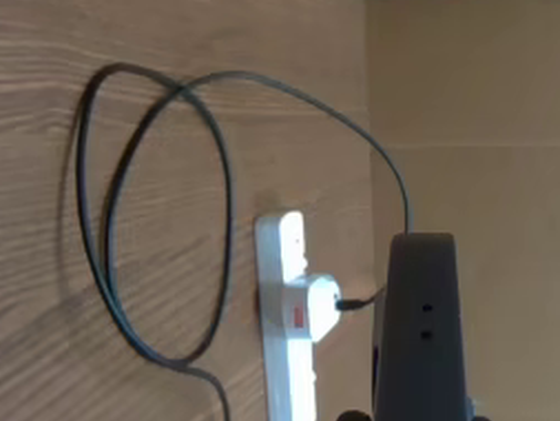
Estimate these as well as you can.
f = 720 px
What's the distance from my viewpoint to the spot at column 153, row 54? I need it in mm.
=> Its depth is about 484 millimeters.
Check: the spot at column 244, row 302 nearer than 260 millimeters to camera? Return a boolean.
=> false
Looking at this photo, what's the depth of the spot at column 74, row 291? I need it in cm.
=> Looks like 41.0 centimeters.
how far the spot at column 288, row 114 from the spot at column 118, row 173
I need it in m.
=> Straight line: 0.288 meters.
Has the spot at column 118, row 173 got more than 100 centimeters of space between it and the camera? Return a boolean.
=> false
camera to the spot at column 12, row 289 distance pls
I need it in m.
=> About 0.370 meters from the camera.
